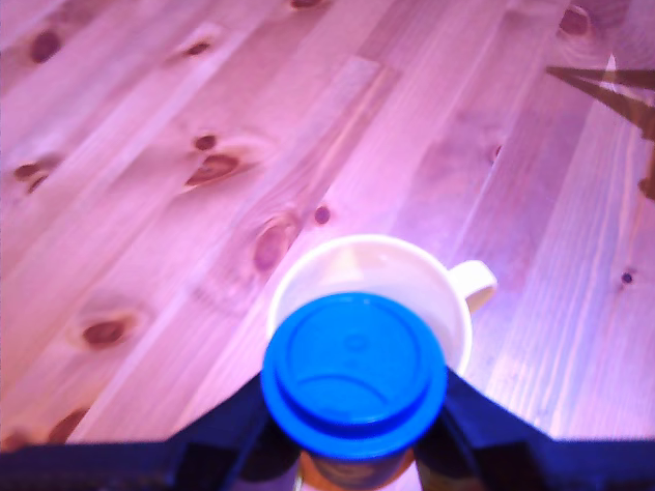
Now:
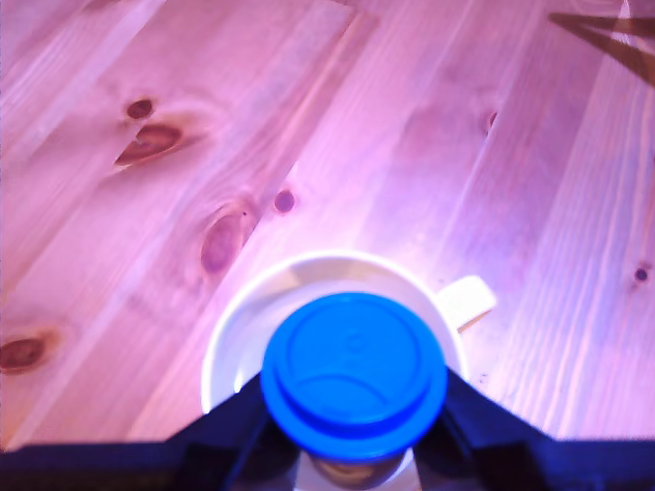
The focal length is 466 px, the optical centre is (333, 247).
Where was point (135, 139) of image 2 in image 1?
[201, 166]
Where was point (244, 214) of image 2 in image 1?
[288, 225]
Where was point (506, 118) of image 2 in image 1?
[509, 150]
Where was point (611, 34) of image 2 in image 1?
[600, 83]
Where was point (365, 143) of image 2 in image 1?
[389, 170]
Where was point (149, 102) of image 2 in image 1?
[213, 137]
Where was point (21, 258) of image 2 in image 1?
[107, 257]
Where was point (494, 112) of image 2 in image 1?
[499, 145]
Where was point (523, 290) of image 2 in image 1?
[525, 289]
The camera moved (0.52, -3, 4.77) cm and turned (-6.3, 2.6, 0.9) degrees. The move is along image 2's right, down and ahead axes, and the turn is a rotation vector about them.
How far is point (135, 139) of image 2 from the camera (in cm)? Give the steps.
Same point in image 1: (201, 166)
Lens distortion: small
With the camera's turn undone = (201, 166) rotated by (6.3, -2.6, -0.9) degrees = (172, 113)
Shift in x = 172 - 135 = 37 px
Pixels from centre = 172 - 333 = -161 px
Depth = (focal length * move right - pixels from centre * move ahead) / shift = (466 * 0.52 - (-161) * 4.77) / 37 = (242.32 - (-767.97)) / 37 = 1010.29 / 37 = 27.3 cm
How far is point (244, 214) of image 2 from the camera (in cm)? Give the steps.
Same point in image 1: (288, 225)
Lens distortion: small
With the camera's turn undone = (288, 225) rotated by (6.3, -2.6, -0.9) degrees = (265, 174)
Shift in y = 174 - 214 = -40 px
Pixels from centre = 174 - 247 = -73 px
Depth = (focal length * move down - pixels from centre * move ahead) / shift = (466 * (-3) - (-73) * 4.77) / (-40) = (-1398 - (-348.21)) / (-40) = -1049.79 / (-40) = 26.2 cm
